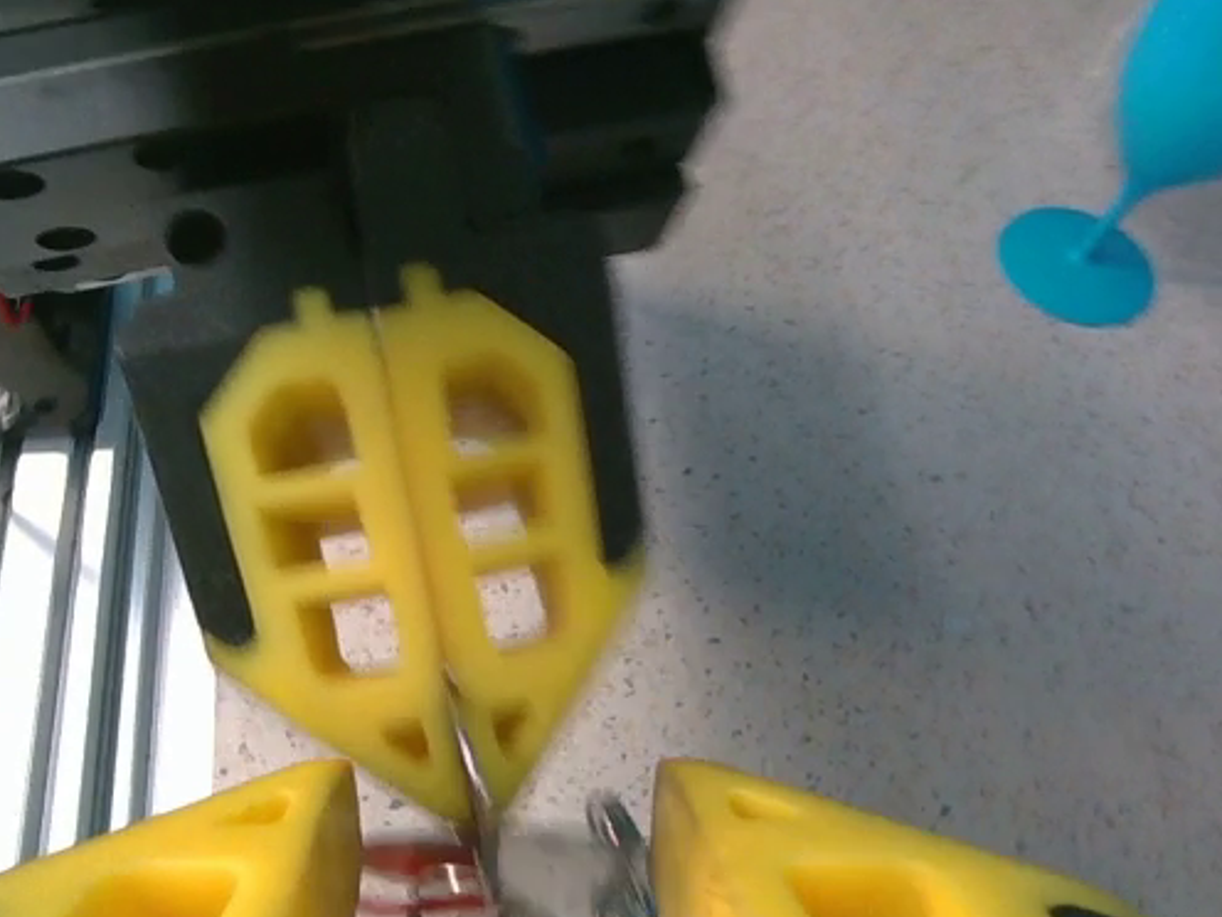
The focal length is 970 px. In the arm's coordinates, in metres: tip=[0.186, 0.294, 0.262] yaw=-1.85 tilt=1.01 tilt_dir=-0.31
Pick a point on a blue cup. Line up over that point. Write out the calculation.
Blue cup: at (1178, 72)
Going straight down, the gripper lands at: (496, 846)
Offset right in the picture: about 0.254 m
Offset up in the picture: about 0.279 m
Picture right, in the arm's axes = (cos(yaw), sin(yaw)) = (cos(-1.85), sin(-1.85)) = (-0.276, -0.961)
Picture up, in the arm's axes = (-sin(yaw), cos(yaw)) = (0.961, -0.276)
Move = offset right * picture right + offset up * picture up = 0.254 * (-0.276, -0.961) + 0.279 * (0.961, -0.276) = (0.198, -0.321) m
Target = tip + move = (0.186, 0.294) + (0.198, -0.321) = (0.384, -0.027) m
Distance to move = sqrt(0.198^2 + (-0.321)^2) = 0.377 m
Already lined up (within 0.02 m)? 0.377 >= 0.02, so no
